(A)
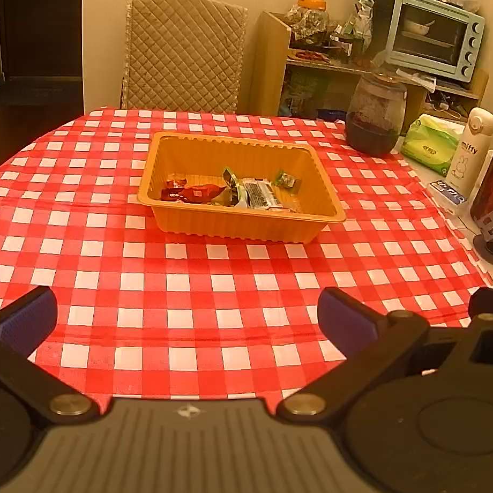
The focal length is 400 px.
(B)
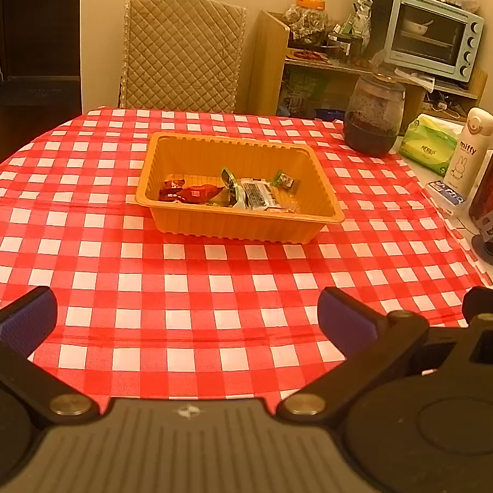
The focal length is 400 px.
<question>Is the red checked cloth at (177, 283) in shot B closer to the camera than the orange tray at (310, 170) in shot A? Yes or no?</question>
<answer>yes</answer>
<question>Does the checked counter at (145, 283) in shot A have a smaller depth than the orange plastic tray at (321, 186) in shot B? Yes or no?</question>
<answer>yes</answer>
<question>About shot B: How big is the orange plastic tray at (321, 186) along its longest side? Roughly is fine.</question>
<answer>28 cm</answer>
